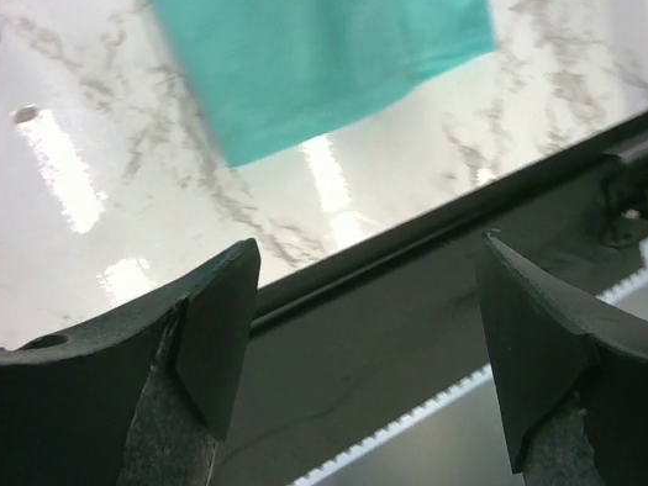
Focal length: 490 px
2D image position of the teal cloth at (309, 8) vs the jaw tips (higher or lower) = Higher.
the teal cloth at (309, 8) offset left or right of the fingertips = Left: 32 millimetres.
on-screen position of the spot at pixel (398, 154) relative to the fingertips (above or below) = Above.
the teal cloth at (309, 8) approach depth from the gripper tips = 172 millimetres.
